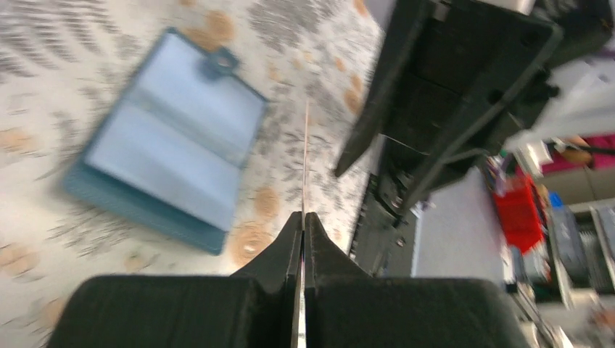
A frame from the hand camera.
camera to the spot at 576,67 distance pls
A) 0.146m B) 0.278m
B) 0.278m

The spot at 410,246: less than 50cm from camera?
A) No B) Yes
B) Yes

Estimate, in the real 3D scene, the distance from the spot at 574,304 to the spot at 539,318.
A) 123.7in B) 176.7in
A) 123.7in

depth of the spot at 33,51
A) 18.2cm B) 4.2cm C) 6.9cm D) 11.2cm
A) 18.2cm

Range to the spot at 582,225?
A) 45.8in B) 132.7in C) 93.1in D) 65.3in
B) 132.7in

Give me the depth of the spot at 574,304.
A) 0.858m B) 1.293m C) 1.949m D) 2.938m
D) 2.938m

